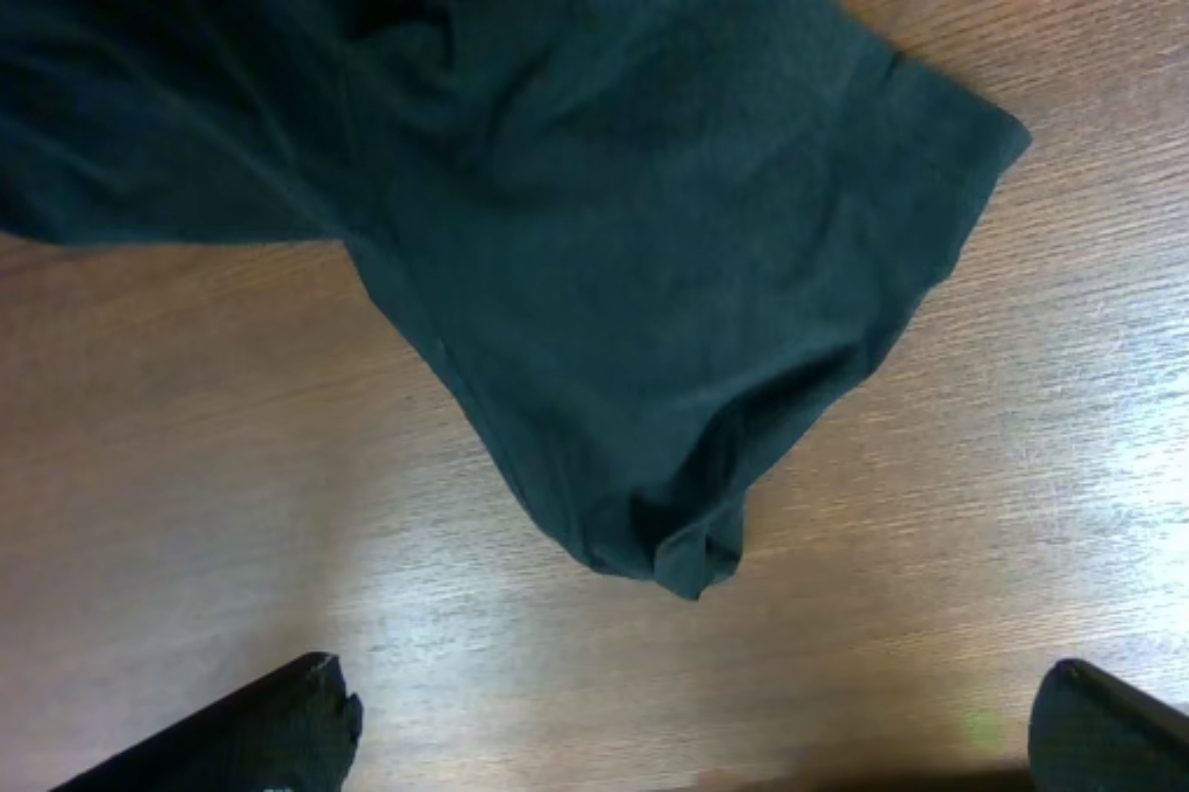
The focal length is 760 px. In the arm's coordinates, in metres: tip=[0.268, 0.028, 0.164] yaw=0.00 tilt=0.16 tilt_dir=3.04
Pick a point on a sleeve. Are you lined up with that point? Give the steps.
Sleeve: at (655, 307)
Going straight down, the gripper lands at: (779, 324)
Gap right in the picture: about -0.041 m
Gap up in the picture: about 0.004 m
Picture right, in the arm's axes = (cos(yaw), sin(yaw)) = (cos(0.00), sin(0.00)) = (1.000, 0.000)
Picture up, in the arm's axes = (-sin(yaw), cos(yaw)) = (0.000, 1.000)
Move = gap right * picture right + gap up * picture up = -0.041 * (1.000, 0.000) + 0.004 * (0.000, 1.000) = (-0.041, 0.004) m
New position = tip + move = (0.268, 0.028) + (-0.041, 0.004) = (0.227, 0.032) m
Distance to move = sqrt((-0.041)^2 + 0.004^2) = 0.041 m
Lined up (within 0.02 m)? 0.041 >= 0.02, so no
